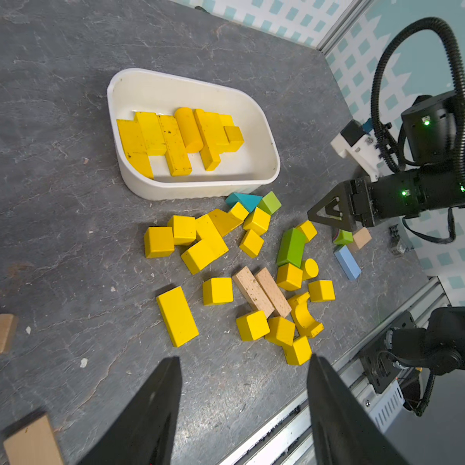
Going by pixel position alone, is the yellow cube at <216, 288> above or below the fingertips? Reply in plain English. In the image, the yellow cube at <216, 288> is above the fingertips.
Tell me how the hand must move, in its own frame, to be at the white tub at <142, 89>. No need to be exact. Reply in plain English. The hand-frame displacement from the fingertips to the white tub at <142, 89> is 138 mm to the left, 84 mm up and 337 mm forward.
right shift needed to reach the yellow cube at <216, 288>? Nope.
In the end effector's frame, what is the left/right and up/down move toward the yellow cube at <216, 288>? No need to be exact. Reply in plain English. The alignment correction needed for the yellow cube at <216, 288> in the tool frame is 32 mm to the left and 129 mm down.
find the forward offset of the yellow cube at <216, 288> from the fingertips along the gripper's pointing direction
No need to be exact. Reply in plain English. Looks like 201 mm.
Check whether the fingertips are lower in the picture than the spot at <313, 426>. Nope.
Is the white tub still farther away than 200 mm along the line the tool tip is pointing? Yep.
